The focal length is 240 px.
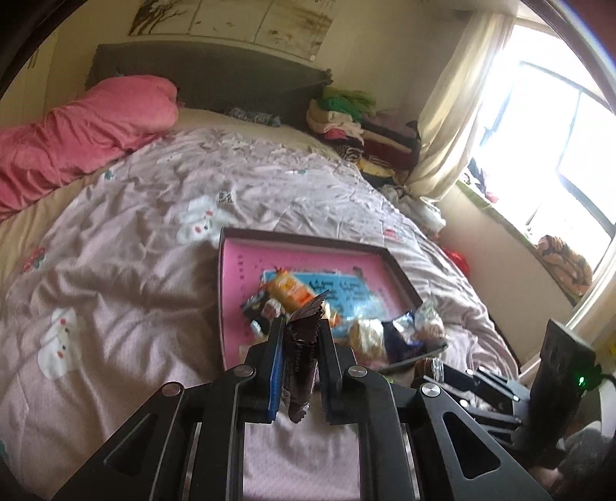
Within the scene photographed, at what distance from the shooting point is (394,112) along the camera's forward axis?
1956mm

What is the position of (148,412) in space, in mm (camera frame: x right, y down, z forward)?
(-49, 47, 52)

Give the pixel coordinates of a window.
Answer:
(558,135)

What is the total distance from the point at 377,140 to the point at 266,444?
6.496 feet

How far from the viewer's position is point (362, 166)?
1650 mm

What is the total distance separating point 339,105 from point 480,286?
171.8 centimetres

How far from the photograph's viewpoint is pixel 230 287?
283 mm

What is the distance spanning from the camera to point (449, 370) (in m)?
0.18

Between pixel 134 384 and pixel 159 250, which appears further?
pixel 159 250

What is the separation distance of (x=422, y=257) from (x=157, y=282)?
0.56 m

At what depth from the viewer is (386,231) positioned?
0.59m

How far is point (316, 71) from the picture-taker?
1577 mm

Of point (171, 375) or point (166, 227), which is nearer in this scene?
point (171, 375)

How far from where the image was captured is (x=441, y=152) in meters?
1.44

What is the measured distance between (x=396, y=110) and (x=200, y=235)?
2.52m

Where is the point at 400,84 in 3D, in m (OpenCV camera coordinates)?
(1.024, -1.873, 1.805)

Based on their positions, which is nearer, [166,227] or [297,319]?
[297,319]

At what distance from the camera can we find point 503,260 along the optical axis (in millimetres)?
1238
